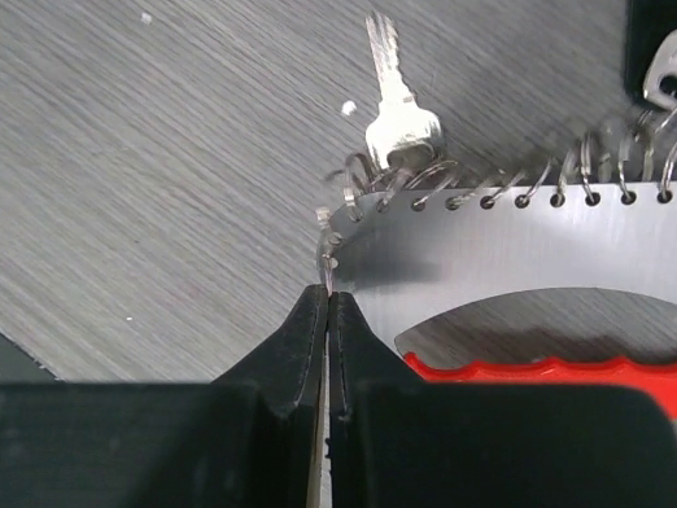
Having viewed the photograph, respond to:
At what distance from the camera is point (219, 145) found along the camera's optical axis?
0.608 feet

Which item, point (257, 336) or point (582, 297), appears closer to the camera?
point (582, 297)

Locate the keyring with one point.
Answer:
(529, 233)

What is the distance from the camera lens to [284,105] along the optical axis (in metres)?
0.175

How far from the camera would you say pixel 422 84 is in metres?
0.161

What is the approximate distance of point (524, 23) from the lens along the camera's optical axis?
14.8 cm

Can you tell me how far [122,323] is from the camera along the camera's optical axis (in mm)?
225

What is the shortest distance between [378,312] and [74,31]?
6.02 inches

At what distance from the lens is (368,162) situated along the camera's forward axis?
174mm

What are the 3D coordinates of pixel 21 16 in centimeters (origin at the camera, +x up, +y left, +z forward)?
(9.1, 12.1, 18.8)

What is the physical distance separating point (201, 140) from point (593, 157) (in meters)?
0.134

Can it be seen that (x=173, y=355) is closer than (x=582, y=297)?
No

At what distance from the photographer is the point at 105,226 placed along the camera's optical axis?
210mm

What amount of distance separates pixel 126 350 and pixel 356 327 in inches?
6.22

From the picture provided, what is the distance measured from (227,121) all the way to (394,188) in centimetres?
6.6

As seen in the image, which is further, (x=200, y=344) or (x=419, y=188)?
(x=200, y=344)

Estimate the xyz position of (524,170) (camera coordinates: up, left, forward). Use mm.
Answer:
(27, -59, 161)

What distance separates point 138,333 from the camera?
0.225 m
